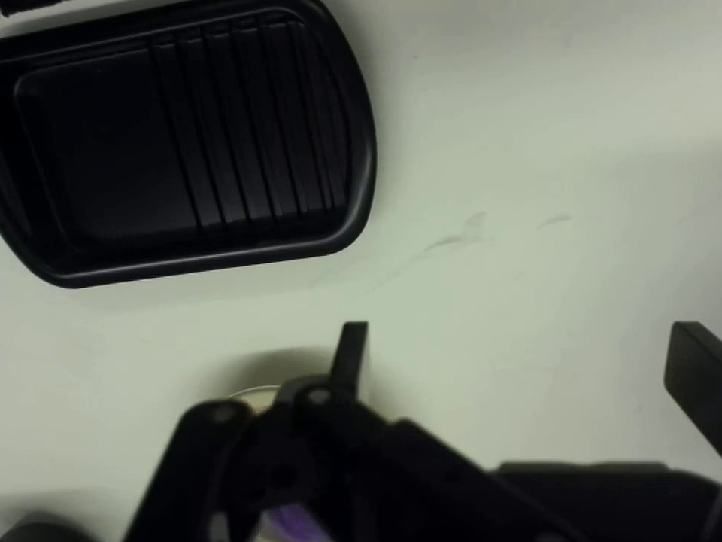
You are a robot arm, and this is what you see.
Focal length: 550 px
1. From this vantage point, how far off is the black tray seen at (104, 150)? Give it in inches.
15 in
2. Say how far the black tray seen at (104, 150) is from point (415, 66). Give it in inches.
8 in
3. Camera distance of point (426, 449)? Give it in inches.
4 in
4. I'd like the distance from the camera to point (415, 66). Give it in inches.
13 in
